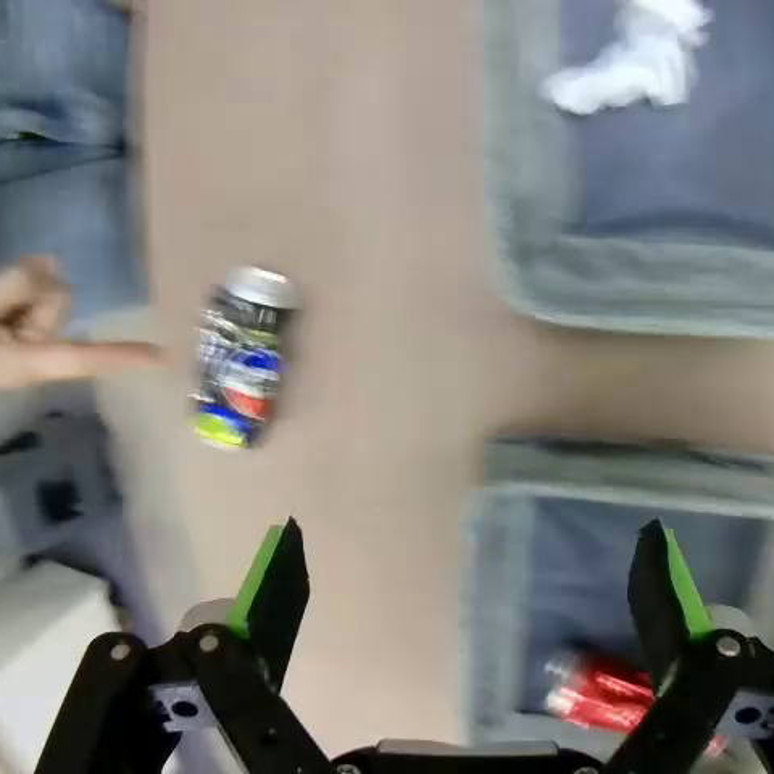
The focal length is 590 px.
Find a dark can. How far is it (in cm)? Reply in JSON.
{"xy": [247, 313], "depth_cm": 33.9}
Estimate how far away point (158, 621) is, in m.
1.824
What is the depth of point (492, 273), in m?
0.343
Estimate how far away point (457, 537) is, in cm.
40.0
